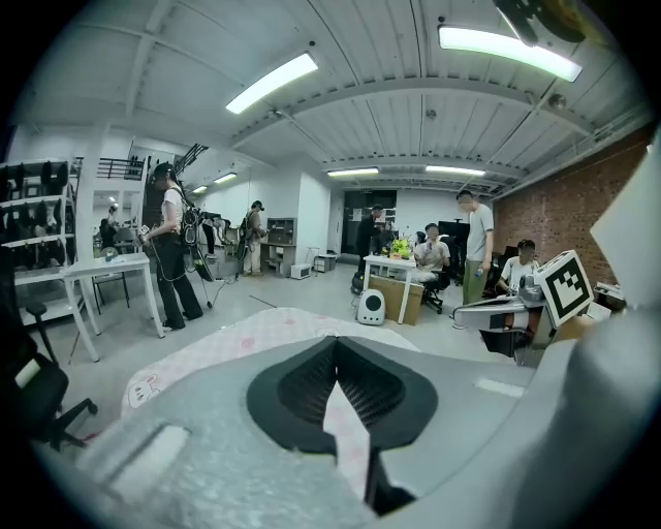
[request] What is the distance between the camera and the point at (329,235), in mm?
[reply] 5035 mm
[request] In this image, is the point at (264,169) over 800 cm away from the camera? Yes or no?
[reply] no
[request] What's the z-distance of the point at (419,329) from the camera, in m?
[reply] 1.688 m
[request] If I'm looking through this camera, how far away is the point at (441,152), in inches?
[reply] 91.1 in
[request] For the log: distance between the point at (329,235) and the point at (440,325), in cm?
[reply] 401.7 cm
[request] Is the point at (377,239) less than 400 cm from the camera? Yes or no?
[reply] yes
